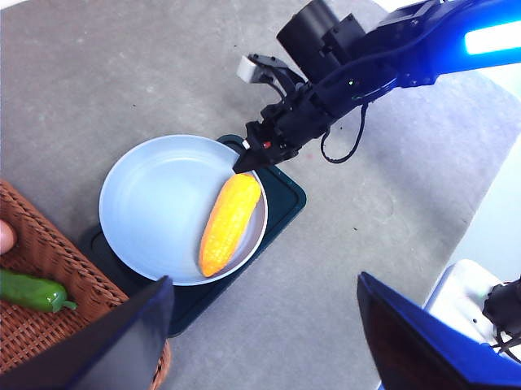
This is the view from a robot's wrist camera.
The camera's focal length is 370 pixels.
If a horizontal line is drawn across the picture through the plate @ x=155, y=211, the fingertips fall below it.
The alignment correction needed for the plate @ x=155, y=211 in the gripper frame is 0.145 m left and 0.117 m down.
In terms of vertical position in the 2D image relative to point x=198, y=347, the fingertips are further up.
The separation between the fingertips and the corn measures 0.332 m.
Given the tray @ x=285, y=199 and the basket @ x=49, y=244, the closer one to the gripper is the basket.
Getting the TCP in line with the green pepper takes 0.234 m left and 0.145 m down.
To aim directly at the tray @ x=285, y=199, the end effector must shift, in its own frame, down.
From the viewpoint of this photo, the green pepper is 0.364 m away.
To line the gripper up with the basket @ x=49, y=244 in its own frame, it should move 0.221 m left and 0.107 m down.
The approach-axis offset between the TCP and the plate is 0.338 m.
